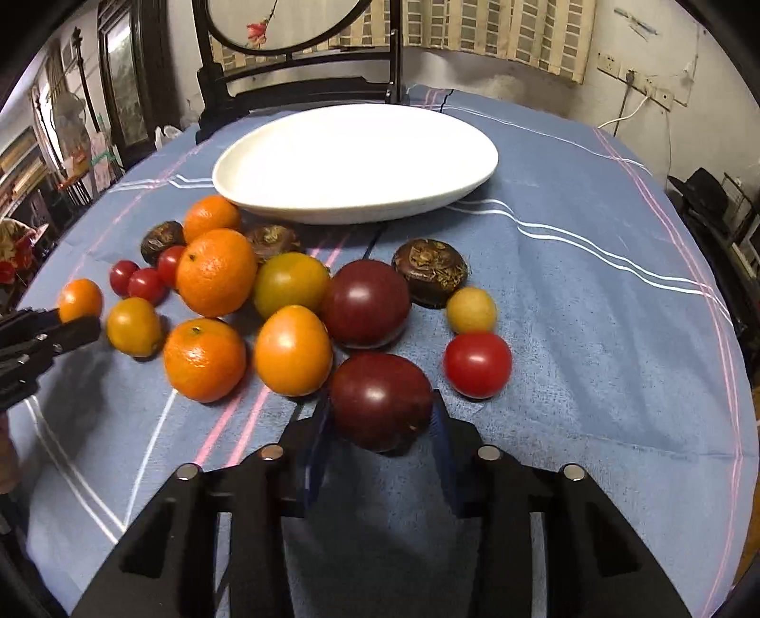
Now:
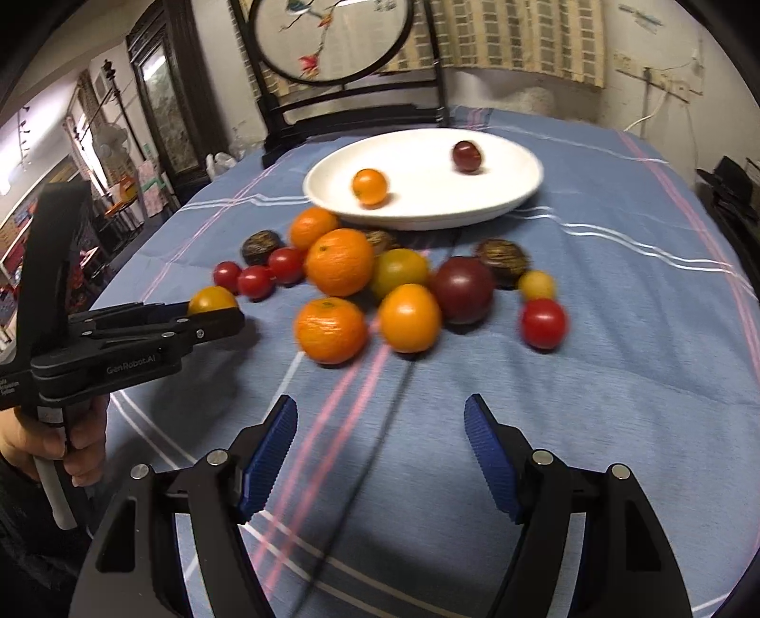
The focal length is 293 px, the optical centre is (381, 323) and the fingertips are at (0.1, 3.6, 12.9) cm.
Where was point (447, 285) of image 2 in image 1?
[346, 304]
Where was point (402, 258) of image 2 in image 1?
[291, 266]
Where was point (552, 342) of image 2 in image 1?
[484, 391]
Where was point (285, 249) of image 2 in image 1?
[177, 248]
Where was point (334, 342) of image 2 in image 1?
[201, 379]
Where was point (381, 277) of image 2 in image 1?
[263, 293]
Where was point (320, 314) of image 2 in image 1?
[186, 344]
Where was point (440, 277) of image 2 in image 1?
[339, 292]
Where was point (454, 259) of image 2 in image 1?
[363, 267]
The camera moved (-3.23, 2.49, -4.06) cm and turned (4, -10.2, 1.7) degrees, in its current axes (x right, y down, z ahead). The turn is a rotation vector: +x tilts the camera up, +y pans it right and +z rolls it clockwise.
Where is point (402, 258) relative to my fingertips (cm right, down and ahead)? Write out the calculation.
Match in image 1: (291, 266)
Lens distortion: small
Without the rotation = (291, 266) rotated by (-4, 10.2, -1.7) degrees = (345, 291)
Disparity in x = 345 - 402 = -57 px
Pixels from centre = 345 - 381 = -36 px
Depth = (focal length · move right - pixels from centre · move ahead) / disparity = (293 · (-3.23) - (-36) · (-4.06)) / (-57) = (-946.39 - 146.16) / (-57) = -1092.55 / (-57) = 19.2 cm
Right of the camera = (x - centre x) · depth / focal length = (402 - 381) · 19.2 / 293 = 1.4 cm
Down from the camera = (y - centre y) · depth / focal length = (258 - 323) · 19.2 / 293 = -4.3 cm
From the fingertips = (right, down, depth) - fingertips = (1.4, -4.3, 19.2) - (0.1, 3.6, 12.9) = (1.3, -7.9, 6.3) cm
Would the fingertips close on that exact spot? no
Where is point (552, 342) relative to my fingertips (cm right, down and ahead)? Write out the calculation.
Match in image 1: (484, 391)
Lens distortion: large, but it has little effect on this depth
Without the rotation = (484, 391) rotated by (-4, 10.2, -1.7) degrees = (553, 416)
Disparity in y = 416 - 342 = 74 px
Pixels from centre = 416 - 323 = 93 px
Depth = (focal length · move down - pixels from centre · move ahead) / disparity = (293 · 2.49 - 93 · (-4.06)) / 74 = (729.57 - (-377.58)) / 74 = 1107.15 / 74 = 15.0 cm
Right of the camera ≈ 10.0 cm
Down from the camera ≈ 1.1 cm
From the fingertips = (right, down, depth) - fingertips = (10.0, 1.1, 15.0) - (0.1, 3.6, 12.9) = (9.9, -2.5, 2.1) cm
Would the fingertips close on that exact spot? no
